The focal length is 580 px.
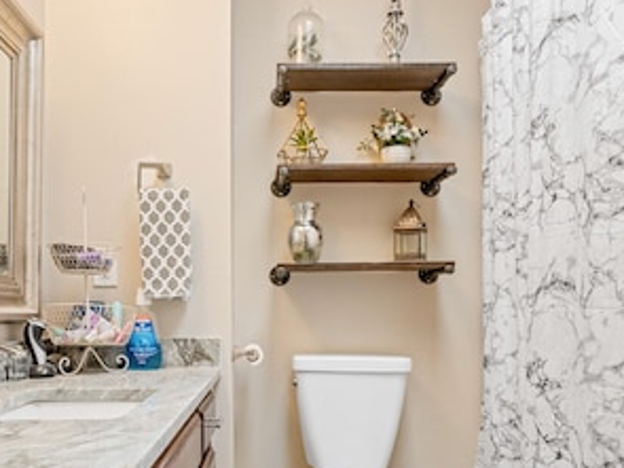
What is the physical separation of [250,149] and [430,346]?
1.09 meters

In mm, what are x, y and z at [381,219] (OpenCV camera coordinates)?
(277, -47, 2427)

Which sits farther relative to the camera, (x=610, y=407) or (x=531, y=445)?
(x=531, y=445)

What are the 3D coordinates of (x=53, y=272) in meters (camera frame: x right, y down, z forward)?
(-0.92, 0.14, 2.00)

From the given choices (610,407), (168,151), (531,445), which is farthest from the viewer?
(168,151)

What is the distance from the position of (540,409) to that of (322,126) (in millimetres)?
1368

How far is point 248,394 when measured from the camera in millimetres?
2267

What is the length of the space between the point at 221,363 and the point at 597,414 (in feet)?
3.82

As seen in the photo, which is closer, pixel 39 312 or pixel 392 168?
pixel 39 312

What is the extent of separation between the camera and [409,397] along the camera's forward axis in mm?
2333

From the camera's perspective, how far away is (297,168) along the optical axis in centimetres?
220

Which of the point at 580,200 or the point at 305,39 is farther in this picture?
the point at 305,39

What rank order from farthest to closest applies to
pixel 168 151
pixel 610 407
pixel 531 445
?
pixel 168 151 > pixel 531 445 > pixel 610 407

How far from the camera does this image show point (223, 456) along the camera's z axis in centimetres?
199

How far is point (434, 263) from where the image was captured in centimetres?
221

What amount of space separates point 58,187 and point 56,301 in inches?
16.0

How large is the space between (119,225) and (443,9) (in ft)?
5.17

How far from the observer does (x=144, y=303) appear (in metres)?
1.92

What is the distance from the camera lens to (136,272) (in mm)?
2033

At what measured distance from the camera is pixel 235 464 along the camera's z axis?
7.29 feet

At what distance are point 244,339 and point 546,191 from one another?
122 centimetres

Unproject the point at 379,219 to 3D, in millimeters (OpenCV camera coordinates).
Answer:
(269, -47, 2426)

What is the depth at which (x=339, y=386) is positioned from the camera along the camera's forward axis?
2.10 meters
